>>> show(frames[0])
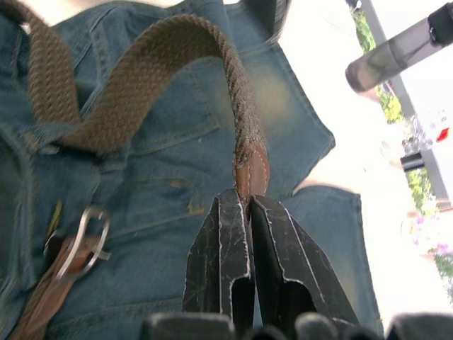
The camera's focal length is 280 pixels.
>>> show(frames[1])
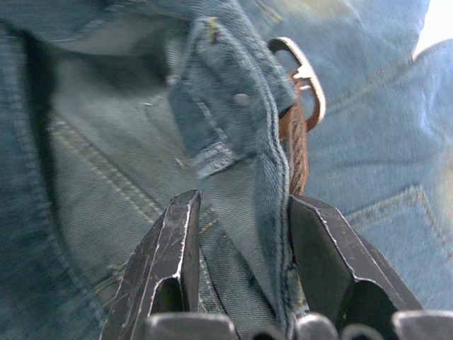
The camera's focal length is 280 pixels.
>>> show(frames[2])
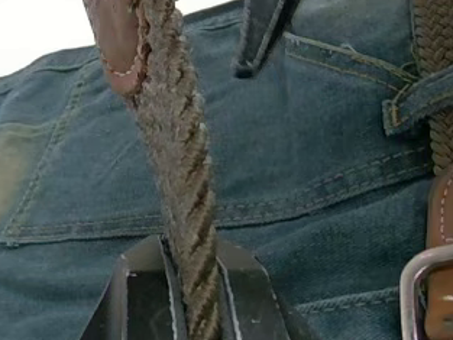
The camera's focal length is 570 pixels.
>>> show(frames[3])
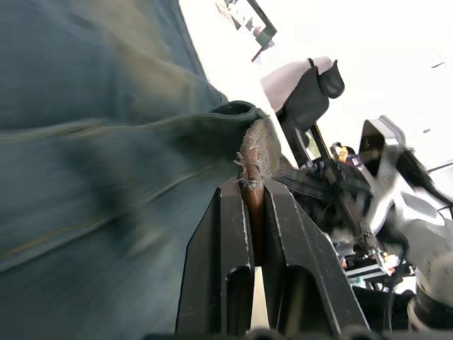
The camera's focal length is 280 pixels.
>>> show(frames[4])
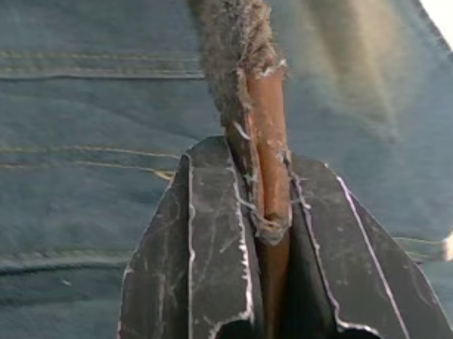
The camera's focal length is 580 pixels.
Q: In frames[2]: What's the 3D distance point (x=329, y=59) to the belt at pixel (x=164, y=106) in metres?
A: That's roughly 0.166 metres.
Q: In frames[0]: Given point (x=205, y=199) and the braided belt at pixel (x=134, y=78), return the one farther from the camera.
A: Point (x=205, y=199) is more distant.
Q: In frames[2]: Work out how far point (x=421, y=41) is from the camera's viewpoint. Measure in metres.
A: The depth is 0.202 metres.
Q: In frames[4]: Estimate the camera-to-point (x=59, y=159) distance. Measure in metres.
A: Roughly 0.184 metres.
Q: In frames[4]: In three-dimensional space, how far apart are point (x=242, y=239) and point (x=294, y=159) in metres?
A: Close to 0.018 metres.
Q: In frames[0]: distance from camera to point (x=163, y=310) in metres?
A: Depth: 0.200 metres.
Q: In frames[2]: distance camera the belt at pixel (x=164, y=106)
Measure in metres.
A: The depth is 0.074 metres.
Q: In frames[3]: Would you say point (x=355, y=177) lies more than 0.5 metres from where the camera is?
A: no
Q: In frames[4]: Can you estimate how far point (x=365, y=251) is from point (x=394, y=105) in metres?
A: It comes to 0.257 metres.
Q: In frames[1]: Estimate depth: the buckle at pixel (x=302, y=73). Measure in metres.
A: Close to 0.112 metres.
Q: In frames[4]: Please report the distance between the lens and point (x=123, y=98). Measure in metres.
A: Looks like 0.208 metres.
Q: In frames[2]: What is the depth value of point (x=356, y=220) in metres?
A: Maybe 0.181 metres.
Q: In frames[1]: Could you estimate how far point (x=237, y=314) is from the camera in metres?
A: Roughly 0.109 metres.
